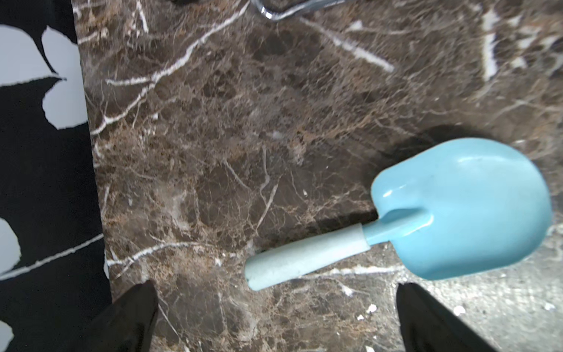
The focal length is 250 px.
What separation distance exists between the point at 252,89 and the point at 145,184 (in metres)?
0.17

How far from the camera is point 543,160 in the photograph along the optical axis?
14.8cm

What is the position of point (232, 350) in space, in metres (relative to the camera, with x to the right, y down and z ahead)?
(-0.048, 0.157, 0.256)

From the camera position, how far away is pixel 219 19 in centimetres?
22.4

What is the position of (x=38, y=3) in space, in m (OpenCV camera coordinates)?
(-0.344, -0.228, 0.323)

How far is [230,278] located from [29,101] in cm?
33.9

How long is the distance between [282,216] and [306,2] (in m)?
0.16

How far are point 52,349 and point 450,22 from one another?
1.677 feet

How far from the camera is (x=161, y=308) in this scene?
29.4 cm

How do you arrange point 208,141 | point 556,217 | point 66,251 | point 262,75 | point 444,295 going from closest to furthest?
point 556,217 → point 444,295 → point 262,75 → point 208,141 → point 66,251

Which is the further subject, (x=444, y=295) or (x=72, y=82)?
(x=72, y=82)

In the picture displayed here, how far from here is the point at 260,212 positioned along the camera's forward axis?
227mm

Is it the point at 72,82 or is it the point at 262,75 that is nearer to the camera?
the point at 262,75

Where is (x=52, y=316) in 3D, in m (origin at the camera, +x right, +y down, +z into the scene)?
(-0.285, 0.163, 0.318)

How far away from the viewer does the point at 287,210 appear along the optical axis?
21.7 centimetres

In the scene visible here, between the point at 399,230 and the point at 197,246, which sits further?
the point at 197,246

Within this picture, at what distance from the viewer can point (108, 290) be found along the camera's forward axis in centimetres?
37.7

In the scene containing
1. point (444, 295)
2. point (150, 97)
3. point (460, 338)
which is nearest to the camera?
point (460, 338)

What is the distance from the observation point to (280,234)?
0.22 m

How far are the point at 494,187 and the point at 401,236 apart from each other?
0.06m

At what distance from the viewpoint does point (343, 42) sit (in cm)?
18.2

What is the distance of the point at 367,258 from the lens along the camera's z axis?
7.63 inches

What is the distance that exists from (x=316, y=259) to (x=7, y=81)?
0.41m
